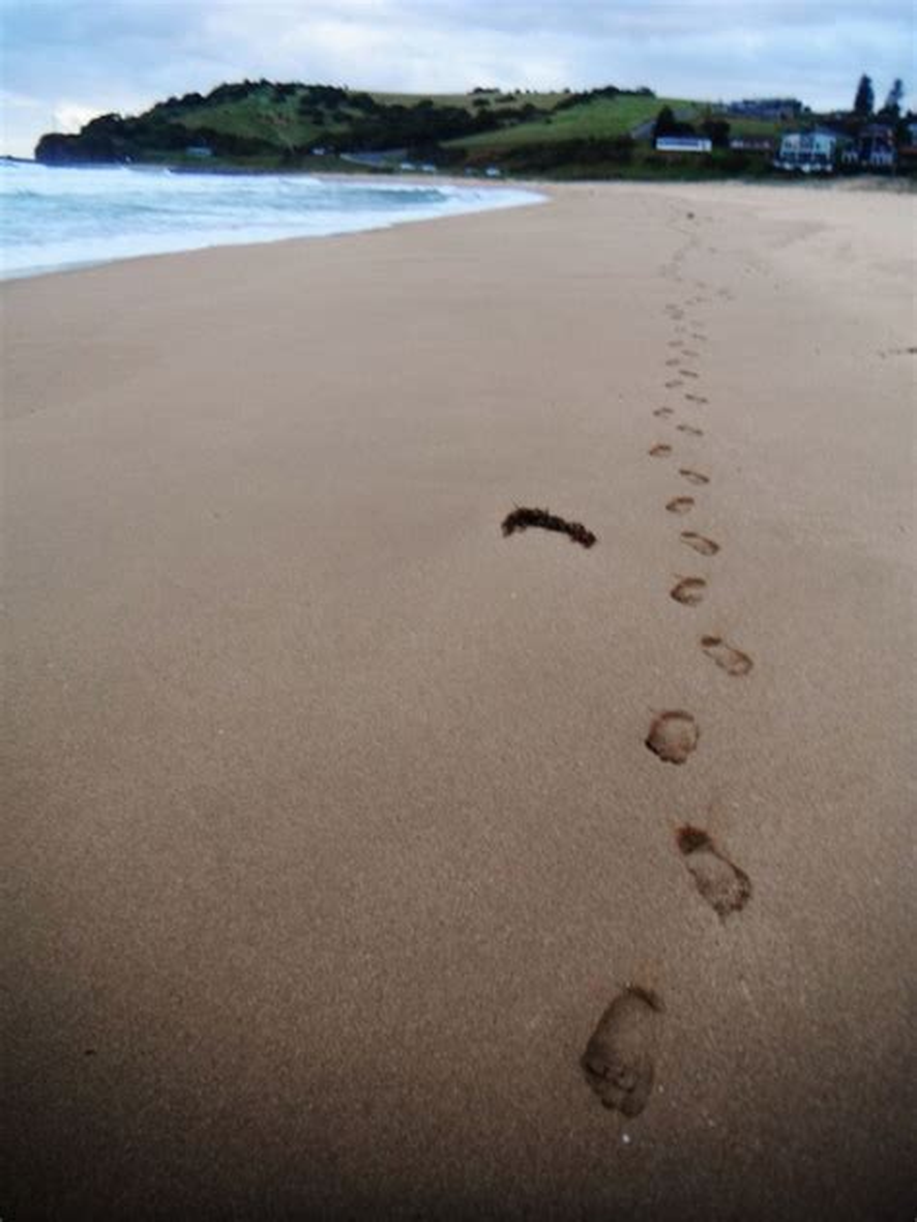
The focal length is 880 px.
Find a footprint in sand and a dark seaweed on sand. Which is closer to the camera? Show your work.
Footprint in sand: at (625, 1050), depth ≈ 137.4 cm
Dark seaweed on sand: at (546, 524), depth ≈ 253.2 cm
Comparison: 137.4 < 253.2
Closer to the camera: footprint in sand
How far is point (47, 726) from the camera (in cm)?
184.7
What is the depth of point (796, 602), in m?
2.21
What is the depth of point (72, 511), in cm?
257.8
